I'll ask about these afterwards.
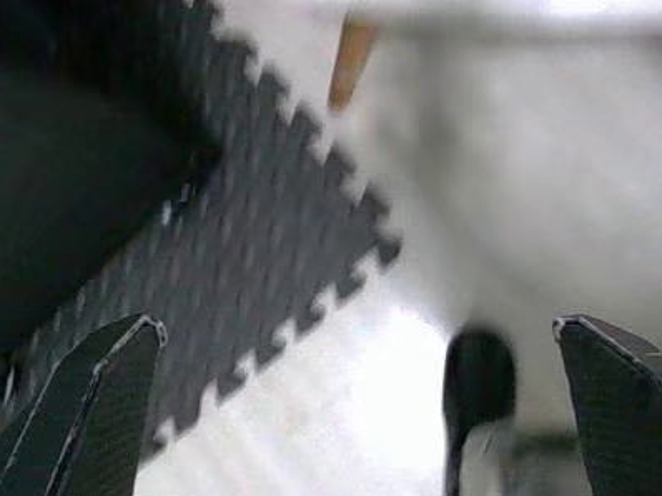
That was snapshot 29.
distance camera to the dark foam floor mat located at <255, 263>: 0.68 m
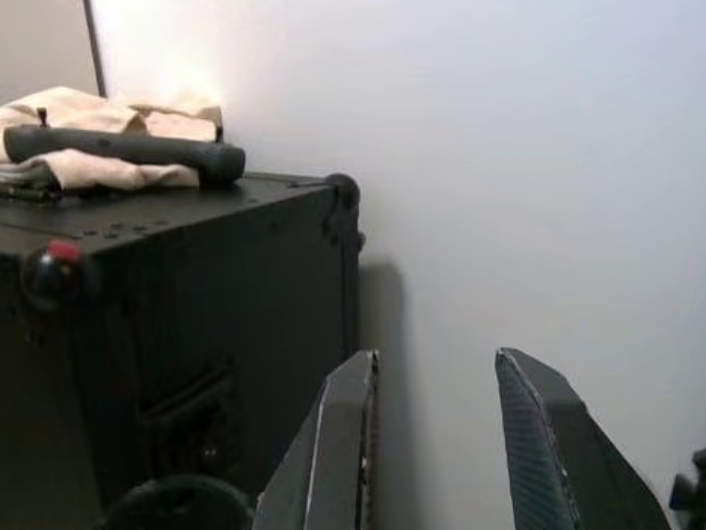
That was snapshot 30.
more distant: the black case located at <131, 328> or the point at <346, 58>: the point at <346, 58>
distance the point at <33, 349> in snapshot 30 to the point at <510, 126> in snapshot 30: 0.46 m
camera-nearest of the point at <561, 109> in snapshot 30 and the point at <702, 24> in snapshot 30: the point at <702, 24> in snapshot 30
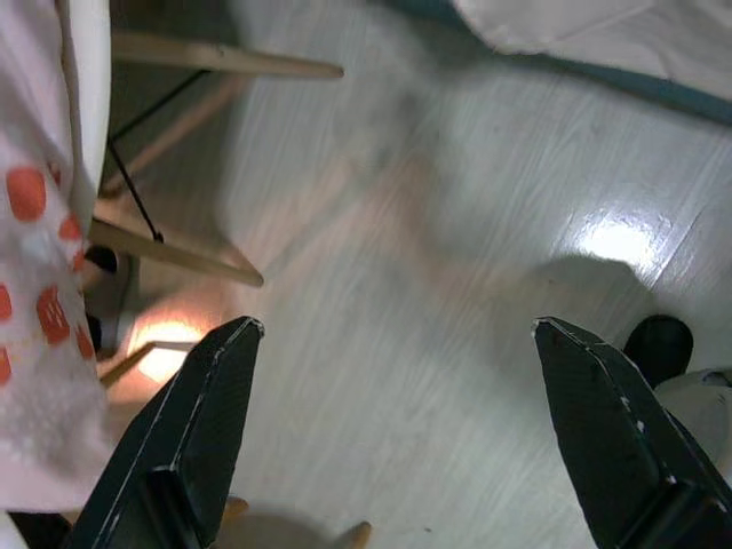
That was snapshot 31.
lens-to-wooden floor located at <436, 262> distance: 0.69 m
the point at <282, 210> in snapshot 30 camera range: 0.56 m
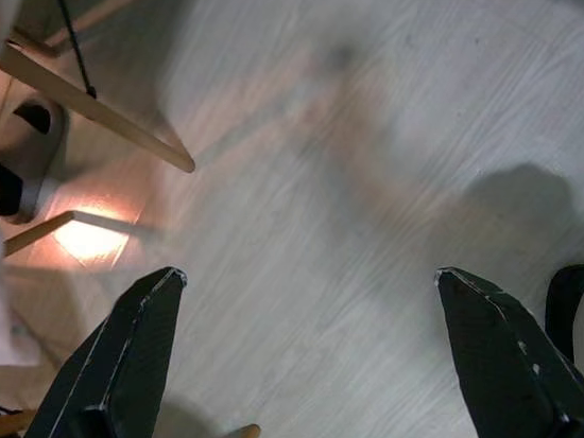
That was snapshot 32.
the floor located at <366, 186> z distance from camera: 0.62 m
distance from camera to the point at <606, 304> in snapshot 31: 0.62 m
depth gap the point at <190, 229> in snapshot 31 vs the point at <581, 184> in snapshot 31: 0.24 m
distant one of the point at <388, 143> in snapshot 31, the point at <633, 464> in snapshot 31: the point at <388, 143> in snapshot 31
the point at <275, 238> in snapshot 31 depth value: 0.78 m
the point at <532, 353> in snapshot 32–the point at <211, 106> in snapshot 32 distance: 0.65 m
